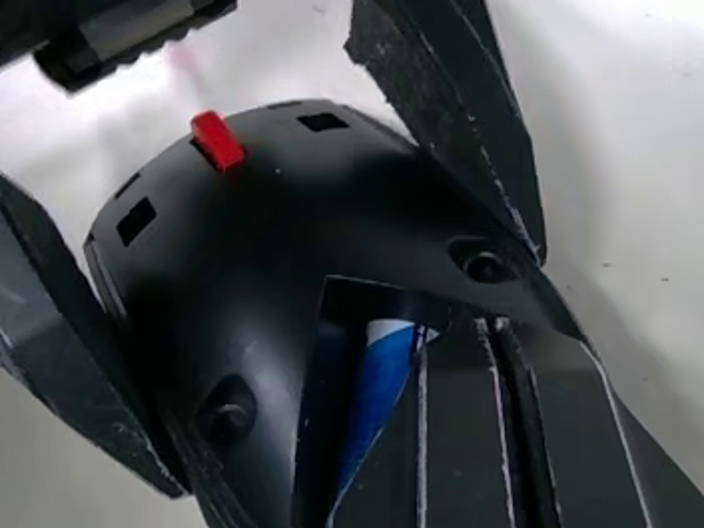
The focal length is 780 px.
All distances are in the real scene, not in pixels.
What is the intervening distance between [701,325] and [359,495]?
0.080m

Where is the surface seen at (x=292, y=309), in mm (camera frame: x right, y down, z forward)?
(-8, 6, 103)

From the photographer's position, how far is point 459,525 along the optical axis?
0.059 m

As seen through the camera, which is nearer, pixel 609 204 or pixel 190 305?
pixel 190 305

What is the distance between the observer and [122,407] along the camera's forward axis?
3.87 inches

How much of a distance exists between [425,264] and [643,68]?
0.080 m

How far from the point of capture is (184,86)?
0.177m

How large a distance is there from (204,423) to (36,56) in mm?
73

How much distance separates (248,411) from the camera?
101 millimetres

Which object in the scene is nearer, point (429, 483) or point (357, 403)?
point (429, 483)

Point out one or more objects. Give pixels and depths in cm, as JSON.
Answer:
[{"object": "battery", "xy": [373, 385], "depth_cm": 10.0}]

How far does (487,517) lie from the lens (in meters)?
0.060

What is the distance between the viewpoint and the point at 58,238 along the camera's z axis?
11.0cm

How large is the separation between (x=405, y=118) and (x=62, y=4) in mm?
57

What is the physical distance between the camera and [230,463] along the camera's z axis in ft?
0.331

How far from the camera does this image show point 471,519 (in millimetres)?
60

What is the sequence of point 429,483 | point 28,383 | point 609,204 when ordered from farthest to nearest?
point 609,204 > point 28,383 > point 429,483

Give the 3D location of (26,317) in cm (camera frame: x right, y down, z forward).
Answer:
(-3.9, 0.6, 9.7)
